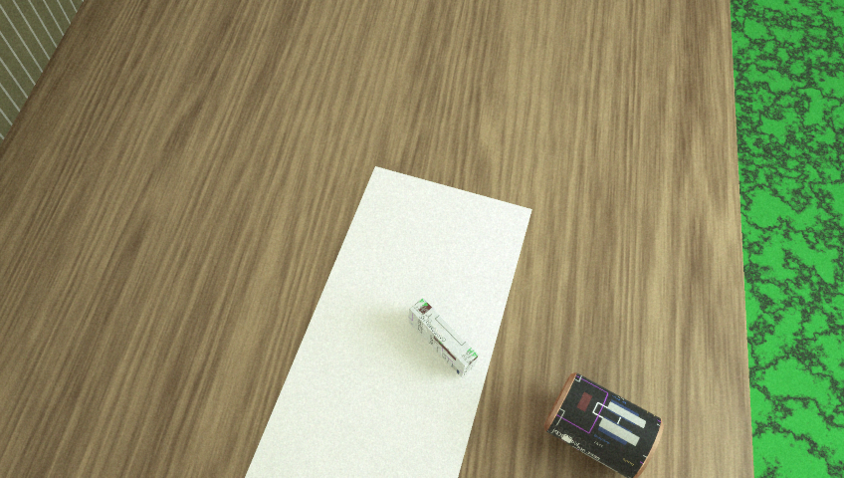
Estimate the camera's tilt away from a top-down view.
29 deg
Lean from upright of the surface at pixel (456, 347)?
89 deg
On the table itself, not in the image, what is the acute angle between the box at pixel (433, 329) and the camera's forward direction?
45 deg
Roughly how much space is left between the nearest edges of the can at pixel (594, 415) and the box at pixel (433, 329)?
10.1 centimeters
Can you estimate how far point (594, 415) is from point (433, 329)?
20.3 centimeters
